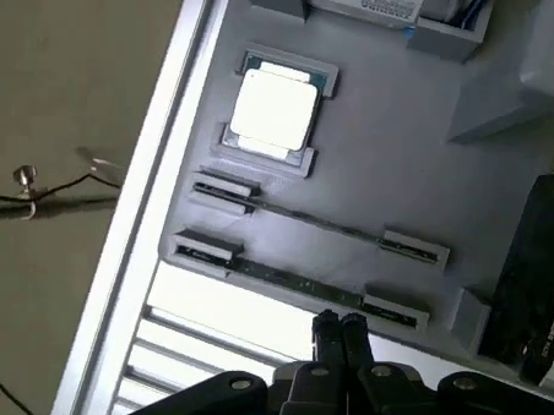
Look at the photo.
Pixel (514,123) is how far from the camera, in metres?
0.18
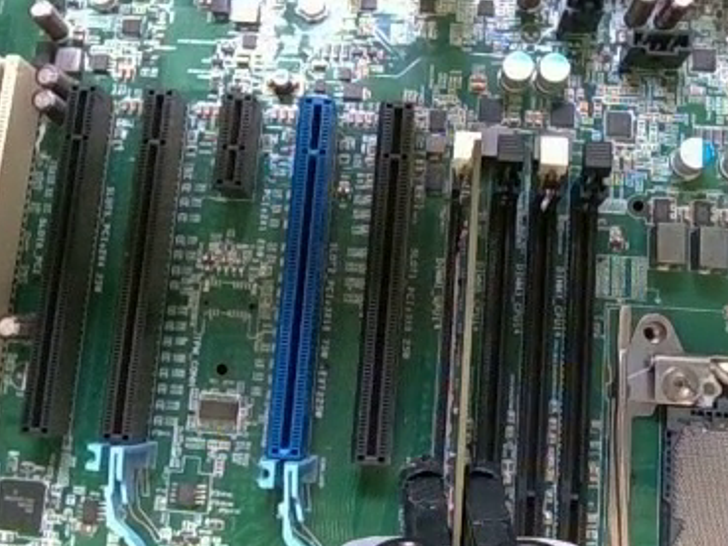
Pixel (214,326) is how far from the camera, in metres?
0.20
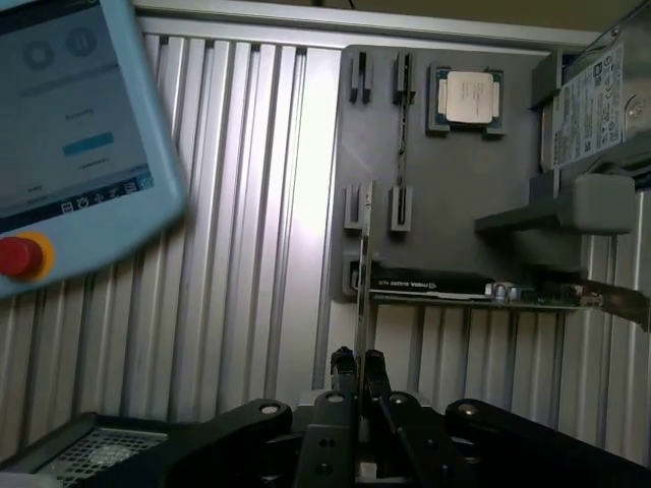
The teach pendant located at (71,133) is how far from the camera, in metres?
0.30
